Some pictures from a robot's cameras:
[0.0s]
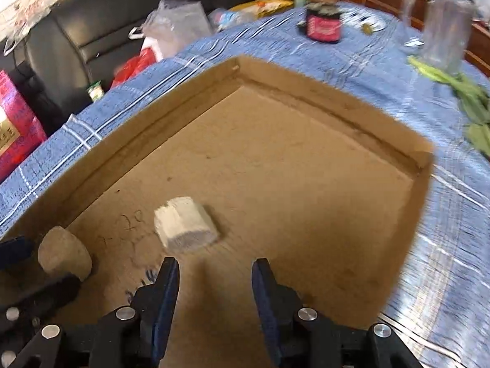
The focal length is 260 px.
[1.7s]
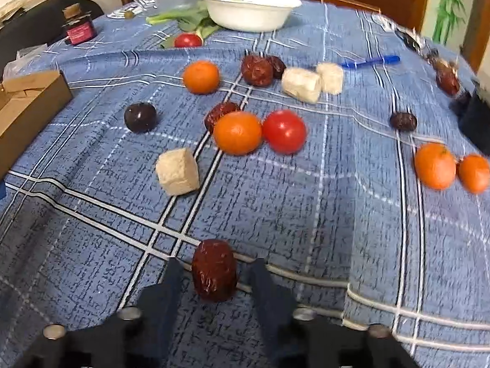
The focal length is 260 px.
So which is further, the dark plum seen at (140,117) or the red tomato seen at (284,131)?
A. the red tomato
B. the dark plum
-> B. the dark plum
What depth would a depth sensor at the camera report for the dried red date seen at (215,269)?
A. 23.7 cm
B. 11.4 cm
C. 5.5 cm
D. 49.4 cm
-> B. 11.4 cm
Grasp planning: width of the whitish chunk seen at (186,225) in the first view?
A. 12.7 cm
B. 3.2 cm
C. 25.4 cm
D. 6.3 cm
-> B. 3.2 cm
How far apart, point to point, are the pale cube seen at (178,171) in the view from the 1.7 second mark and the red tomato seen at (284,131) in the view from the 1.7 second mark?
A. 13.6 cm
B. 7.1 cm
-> B. 7.1 cm
